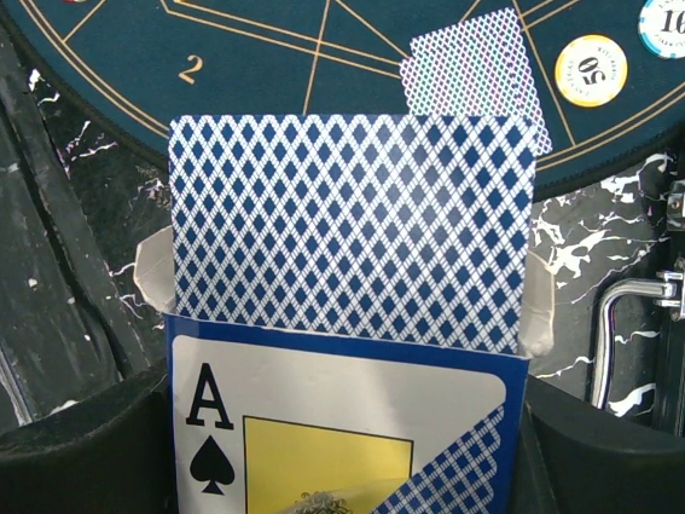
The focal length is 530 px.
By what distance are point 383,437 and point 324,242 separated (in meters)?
0.034

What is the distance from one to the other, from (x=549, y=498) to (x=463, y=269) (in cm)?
3.5

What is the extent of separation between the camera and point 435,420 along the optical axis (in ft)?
0.280

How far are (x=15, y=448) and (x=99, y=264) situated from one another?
305 mm

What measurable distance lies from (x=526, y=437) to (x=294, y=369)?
0.129ft

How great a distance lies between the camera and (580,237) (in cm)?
31.5

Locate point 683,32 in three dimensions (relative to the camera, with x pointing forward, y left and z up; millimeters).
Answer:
(297, -192, 127)

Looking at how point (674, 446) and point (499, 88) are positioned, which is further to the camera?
point (499, 88)

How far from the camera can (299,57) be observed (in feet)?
1.046

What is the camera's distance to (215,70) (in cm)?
32.4

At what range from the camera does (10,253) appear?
35.1 centimetres

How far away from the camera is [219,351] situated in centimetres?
9.2

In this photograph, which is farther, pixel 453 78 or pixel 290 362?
pixel 453 78

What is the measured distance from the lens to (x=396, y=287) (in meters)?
0.085

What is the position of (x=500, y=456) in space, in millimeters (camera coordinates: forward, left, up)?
(85, -26, -33)

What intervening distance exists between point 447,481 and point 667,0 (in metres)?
0.323

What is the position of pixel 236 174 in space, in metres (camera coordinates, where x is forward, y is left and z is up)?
(0.090, 0.018, 0.014)

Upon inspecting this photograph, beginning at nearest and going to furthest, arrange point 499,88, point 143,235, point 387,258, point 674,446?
1. point 674,446
2. point 387,258
3. point 499,88
4. point 143,235

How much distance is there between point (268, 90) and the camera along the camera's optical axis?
32.2 cm

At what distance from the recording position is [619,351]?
1.041 ft

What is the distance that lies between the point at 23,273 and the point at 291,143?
0.338 meters

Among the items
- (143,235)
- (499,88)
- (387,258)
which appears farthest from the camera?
(143,235)

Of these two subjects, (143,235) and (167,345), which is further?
(143,235)
